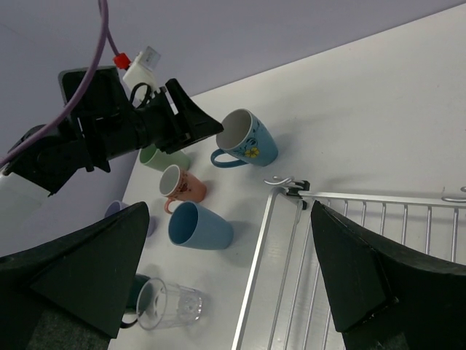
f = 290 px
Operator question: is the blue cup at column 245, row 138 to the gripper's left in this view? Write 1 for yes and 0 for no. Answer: 0
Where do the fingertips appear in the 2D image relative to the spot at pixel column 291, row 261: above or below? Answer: Above
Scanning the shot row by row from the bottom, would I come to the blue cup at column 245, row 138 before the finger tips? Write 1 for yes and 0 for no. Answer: 0
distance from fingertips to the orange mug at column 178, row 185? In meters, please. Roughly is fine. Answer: 0.44 m
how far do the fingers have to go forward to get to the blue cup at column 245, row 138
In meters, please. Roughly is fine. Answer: 0.26 m
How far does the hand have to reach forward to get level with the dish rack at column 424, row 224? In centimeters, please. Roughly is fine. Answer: 10 cm
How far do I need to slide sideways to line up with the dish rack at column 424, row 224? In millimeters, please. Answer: Right 236 mm
